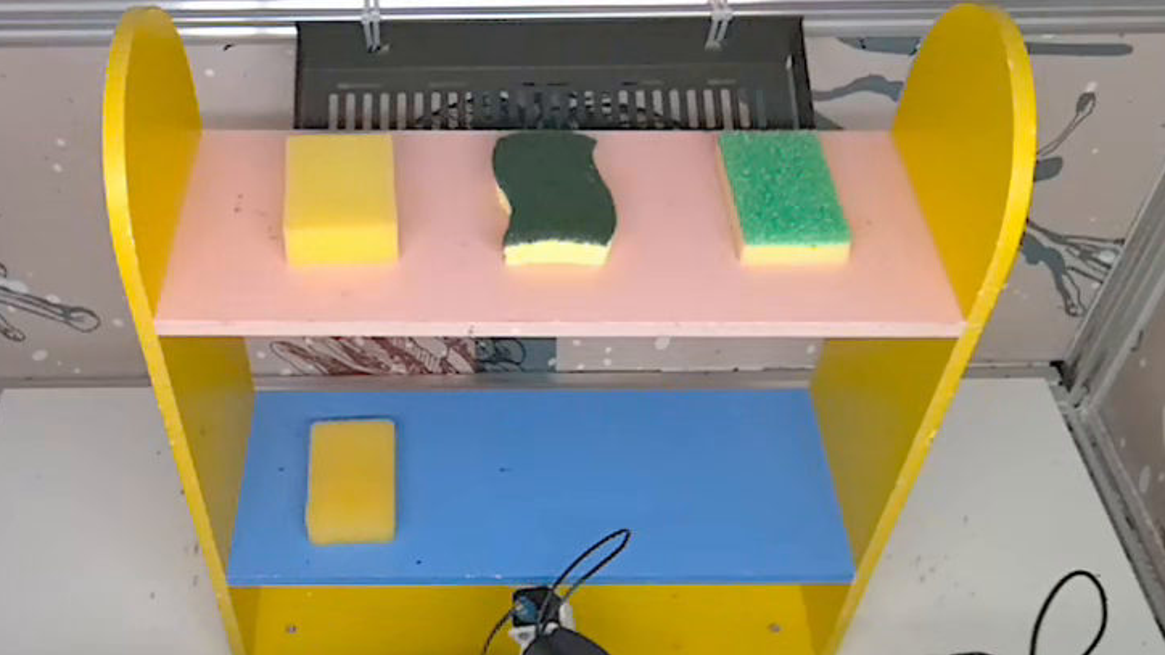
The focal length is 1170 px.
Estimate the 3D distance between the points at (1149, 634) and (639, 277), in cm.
63.6
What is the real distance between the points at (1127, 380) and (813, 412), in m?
0.452
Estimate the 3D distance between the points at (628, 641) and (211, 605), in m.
0.358
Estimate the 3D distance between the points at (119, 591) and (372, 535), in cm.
28.7
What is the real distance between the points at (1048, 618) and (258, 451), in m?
0.623
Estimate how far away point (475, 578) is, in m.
0.901
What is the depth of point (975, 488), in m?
1.152
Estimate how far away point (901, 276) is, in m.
0.739
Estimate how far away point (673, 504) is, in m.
0.937
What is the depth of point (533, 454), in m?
0.975
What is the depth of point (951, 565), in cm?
108.0
